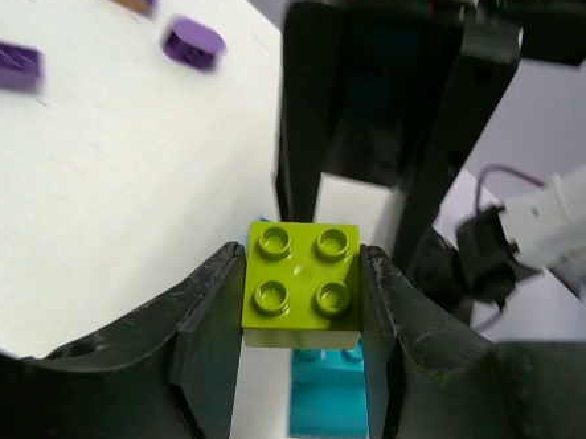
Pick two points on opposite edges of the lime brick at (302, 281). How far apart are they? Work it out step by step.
Actual size: about 3.5 cm
Edge pixels: (300, 348), (304, 224)
Size in the image = sqrt((304 - 300)^2 + (348 - 224)^2) = 124 px
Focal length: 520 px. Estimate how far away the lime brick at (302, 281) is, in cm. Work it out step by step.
Depth = focal length * actual size / size in the image = 520 * 3.5 / 124 = 14.7 cm
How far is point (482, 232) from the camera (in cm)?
53.7
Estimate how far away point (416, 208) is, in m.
0.200
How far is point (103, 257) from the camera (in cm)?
41.0
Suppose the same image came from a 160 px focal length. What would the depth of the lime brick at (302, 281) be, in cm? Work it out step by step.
Depth = focal length * actual size / size in the image = 160 * 3.5 / 124 = 4.5 cm
